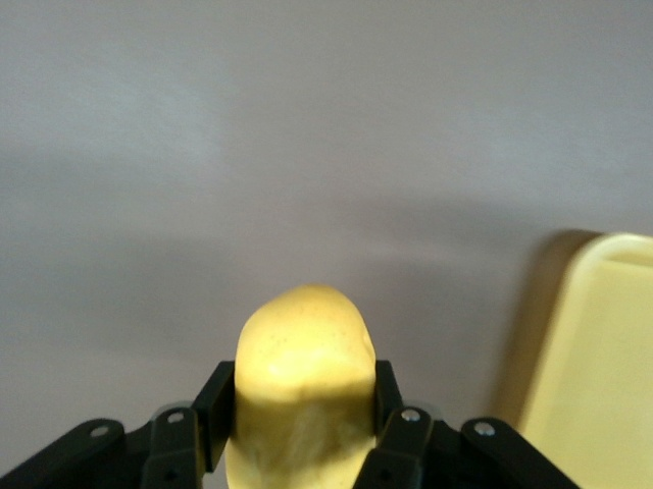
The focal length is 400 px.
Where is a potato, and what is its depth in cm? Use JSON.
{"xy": [301, 362], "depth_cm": 12.0}
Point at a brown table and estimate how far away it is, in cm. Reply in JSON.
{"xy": [255, 153], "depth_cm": 27.7}
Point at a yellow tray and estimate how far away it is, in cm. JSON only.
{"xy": [597, 357], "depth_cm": 30.3}
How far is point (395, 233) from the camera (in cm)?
28.9
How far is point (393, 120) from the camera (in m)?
0.27
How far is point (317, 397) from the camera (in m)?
0.12
